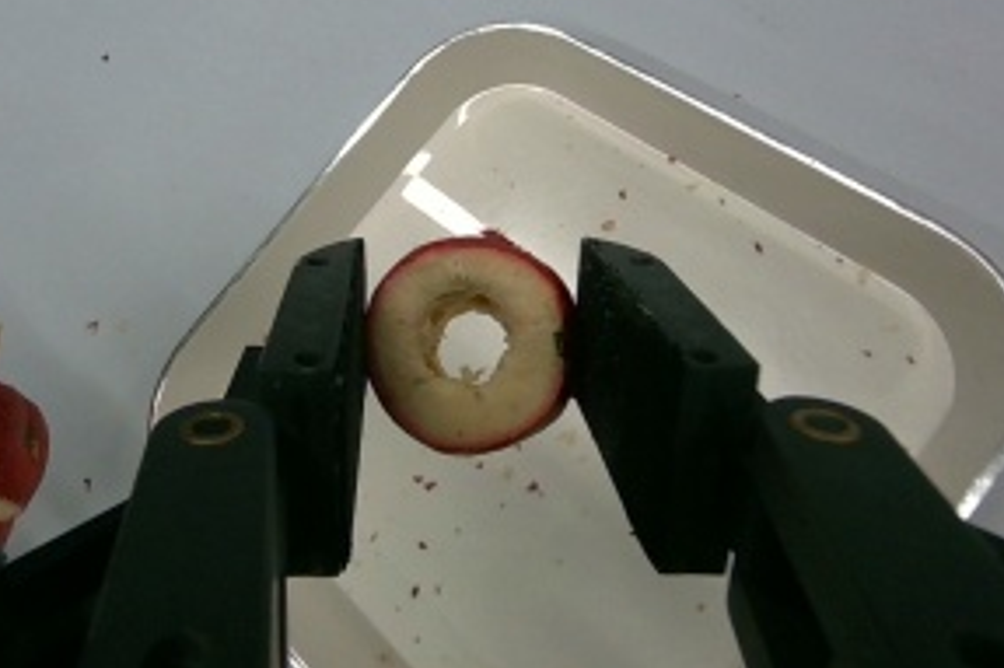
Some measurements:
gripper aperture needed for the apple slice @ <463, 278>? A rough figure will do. 2 cm
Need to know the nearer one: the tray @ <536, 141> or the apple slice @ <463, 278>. The apple slice
